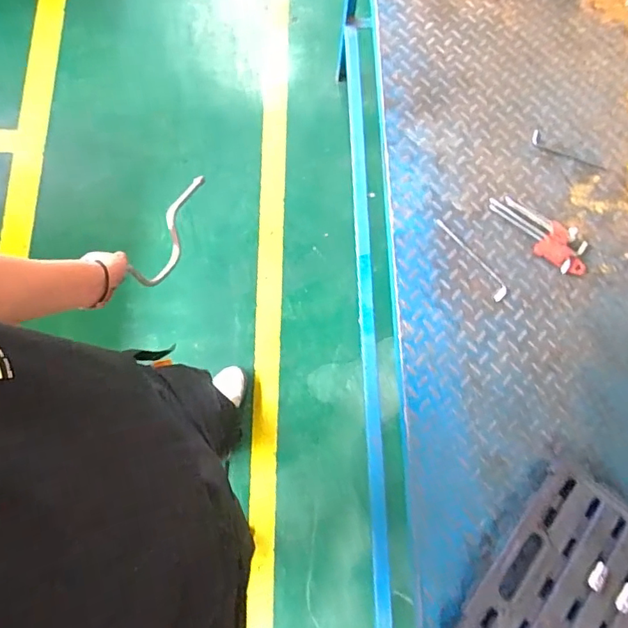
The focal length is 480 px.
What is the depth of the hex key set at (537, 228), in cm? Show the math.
Edges: (488, 199), (586, 266)
Actual span parallel to the image plane ≈ 22.7 cm
Span in the image = √((586 - 488)² + (266 - 199)²) = 119 px
Distance = focal length · actual span / span in the image = 480 · 22.7 / 119 = 91.6 cm
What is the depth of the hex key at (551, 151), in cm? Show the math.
Edges: (534, 130), (606, 171)
Actual span parallel to the image plane ≈ 17.1 cm
Span in the image = √((606 - 534)² + (171 - 130)²) = 83 px
Distance = focal length · actual span / span in the image = 480 · 17.1 / 83 = 98.9 cm
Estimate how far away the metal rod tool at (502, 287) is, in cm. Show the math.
Edges: (439, 219), (501, 301)
Actual span parallel to the image plane ≈ 19.8 cm
Span in the image = √((501 - 439)² + (301 - 219)²) = 103 px
Distance = focal length · actual span / span in the image = 480 · 19.8 / 103 = 92.3 cm
